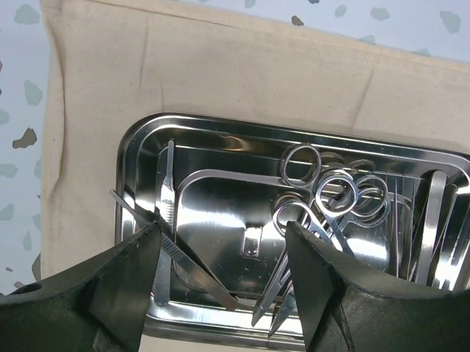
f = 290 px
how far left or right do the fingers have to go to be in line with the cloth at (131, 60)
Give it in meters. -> Estimate: 0.058m to the left.
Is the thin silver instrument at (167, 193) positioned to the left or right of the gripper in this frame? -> For the thin silver instrument at (167, 193), it's left.
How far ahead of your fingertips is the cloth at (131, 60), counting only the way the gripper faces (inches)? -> Around 3.6in to go.
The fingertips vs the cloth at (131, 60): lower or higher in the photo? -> The fingertips are lower in the photo.
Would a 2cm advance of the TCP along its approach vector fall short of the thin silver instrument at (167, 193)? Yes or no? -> yes
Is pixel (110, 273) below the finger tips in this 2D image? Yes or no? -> Yes.
